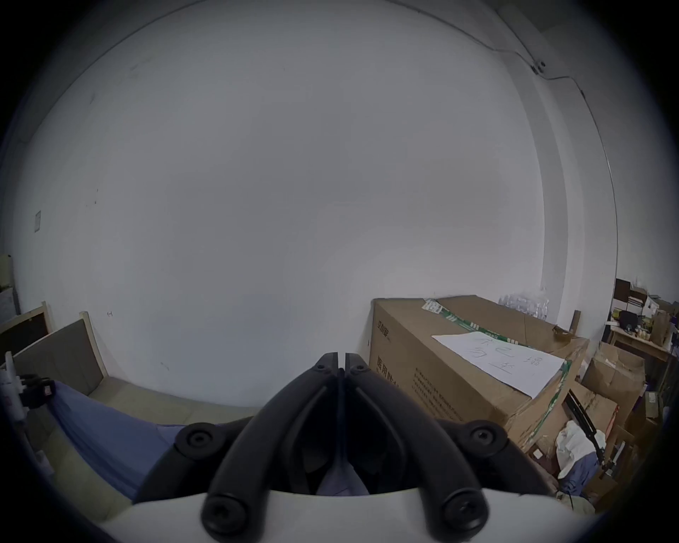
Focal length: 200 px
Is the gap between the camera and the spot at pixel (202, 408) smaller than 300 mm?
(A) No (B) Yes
A
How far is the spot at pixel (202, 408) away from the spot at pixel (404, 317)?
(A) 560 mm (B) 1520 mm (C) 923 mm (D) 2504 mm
C
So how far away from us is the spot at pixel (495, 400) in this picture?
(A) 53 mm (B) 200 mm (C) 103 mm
B
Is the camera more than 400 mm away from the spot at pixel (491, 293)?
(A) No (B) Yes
B
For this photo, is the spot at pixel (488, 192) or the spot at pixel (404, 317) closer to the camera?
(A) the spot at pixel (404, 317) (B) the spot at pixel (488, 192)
A
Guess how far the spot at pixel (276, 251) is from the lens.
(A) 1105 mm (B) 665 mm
B
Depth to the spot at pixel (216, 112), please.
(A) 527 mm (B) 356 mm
A
